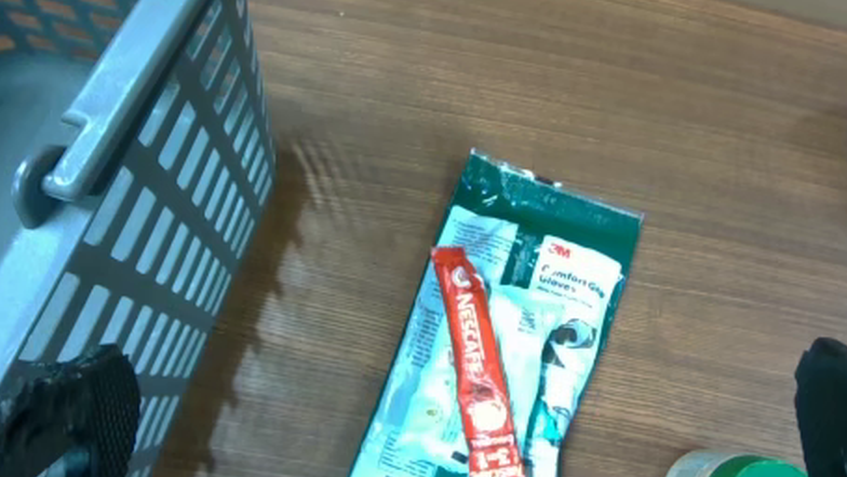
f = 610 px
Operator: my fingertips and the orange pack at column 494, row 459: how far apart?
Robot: The gap is 11.2 in.
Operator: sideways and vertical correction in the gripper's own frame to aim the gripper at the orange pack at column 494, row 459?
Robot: Move 0.3 in to the right and 9.2 in down.
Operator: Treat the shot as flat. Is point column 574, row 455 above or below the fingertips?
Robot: In the shot, point column 574, row 455 is below the fingertips.
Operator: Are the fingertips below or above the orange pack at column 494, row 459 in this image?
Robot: In the image, the fingertips are above the orange pack at column 494, row 459.
